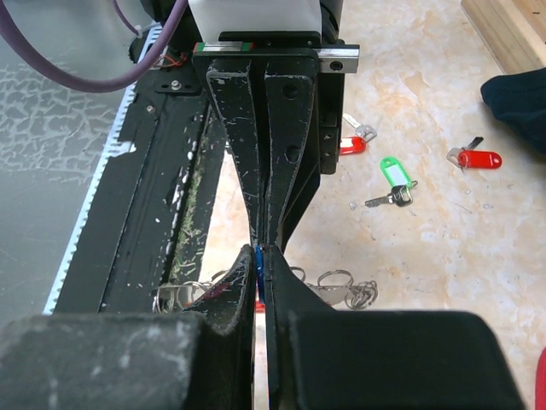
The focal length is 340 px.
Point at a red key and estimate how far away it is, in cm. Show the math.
Pixel: (469, 158)
Endpoints: (457, 158), (502, 160)
Size in the image = √((502 - 457)² + (160 - 158)²) = 45 px
Physical size ≈ 5.0 cm
Depth = focal length × physical size / size in the image = 340 × 5.0 / 45 = 37.8 cm
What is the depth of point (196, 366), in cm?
3.1
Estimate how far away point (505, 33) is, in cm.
41.8
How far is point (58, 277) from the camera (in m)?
0.382
